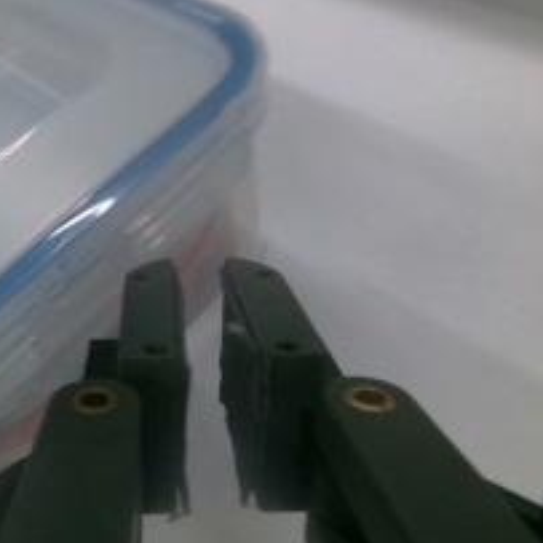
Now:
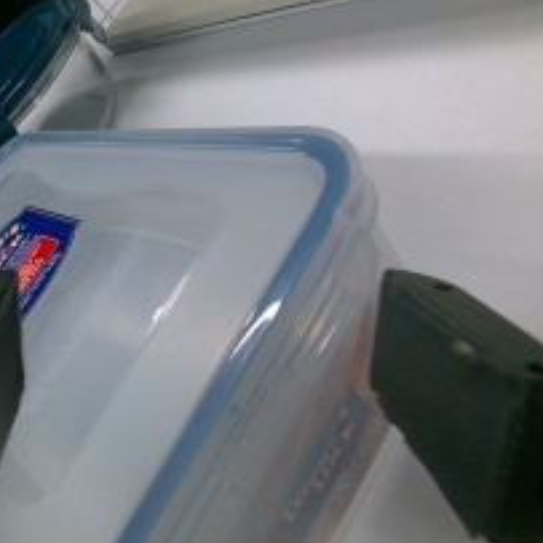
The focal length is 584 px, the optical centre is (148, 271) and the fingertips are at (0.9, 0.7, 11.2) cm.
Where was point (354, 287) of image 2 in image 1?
[217, 185]
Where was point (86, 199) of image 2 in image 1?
out of view
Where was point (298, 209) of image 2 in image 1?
[190, 89]
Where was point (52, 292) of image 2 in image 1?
out of view
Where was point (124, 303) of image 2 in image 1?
out of view
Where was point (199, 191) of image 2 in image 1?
[94, 32]
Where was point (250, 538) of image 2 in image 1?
[33, 394]
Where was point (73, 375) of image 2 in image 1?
out of view
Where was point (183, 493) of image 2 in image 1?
out of view
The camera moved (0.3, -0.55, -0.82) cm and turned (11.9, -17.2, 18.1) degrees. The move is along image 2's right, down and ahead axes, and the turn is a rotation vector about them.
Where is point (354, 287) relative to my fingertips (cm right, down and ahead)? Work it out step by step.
Same point in image 1: (217, 185)
Lens distortion: small
With the camera's turn undone = (217, 185) rotated by (-11.9, 17.2, -18.1) degrees = (389, 257)
Shift in x = 389 - 354 = 35 px
Pixels from centre = 389 - 148 = 241 px
Depth = (focal length × move right - pixels from centre × move ahead) / shift = (584 × 0.3 - 241 × (-0.82)) / 35 = (175.2 - (-197.62)) / 35 = 372.82 / 35 = 10.7 cm
Right of the camera = (x - centre x) × depth / focal length = (354 - 148) × 10.7 / 584 = 3.8 cm
Down from the camera = (y - centre y) × depth / focal length = (287 - 271) × 10.7 / 584 = 0.3 cm
Offset = (right, down, depth) - fingertips = (3.8, 0.3, 10.7) - (0.9, 0.7, 11.2) = (2.9, -0.4, -0.5) cm
Between the fingers? maybe
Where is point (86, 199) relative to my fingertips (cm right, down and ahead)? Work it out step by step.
Same point in image 1: out of view, so can't triangulate
Estimated depth ≈ 17.9 cm
Right of the camera = (x - centre x) × depth / focal length = (86 - 148) × 17.9 / 584 = -1.9 cm
Down from the camera = (y - centre y) × depth / focal length = (199 - 271) × 17.9 / 584 = -2.2 cm
Offset = (right, down, depth) - fingertips = (-1.9, -2.2, 17.9) - (0.9, 0.7, 11.2) = (-2.8, -2.9, 6.7) cm
Between the fingers? no
